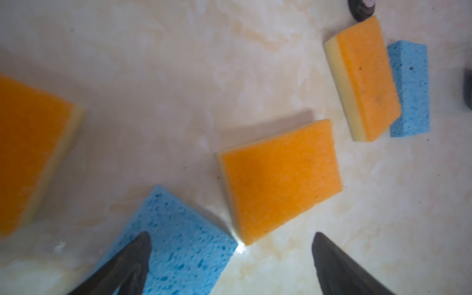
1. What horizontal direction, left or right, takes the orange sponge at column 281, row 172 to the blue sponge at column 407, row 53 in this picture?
right
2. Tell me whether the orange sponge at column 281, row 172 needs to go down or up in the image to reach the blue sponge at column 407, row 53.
up
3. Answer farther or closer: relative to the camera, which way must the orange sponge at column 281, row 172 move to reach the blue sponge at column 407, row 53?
farther
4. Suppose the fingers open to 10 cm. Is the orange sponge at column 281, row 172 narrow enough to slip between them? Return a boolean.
true
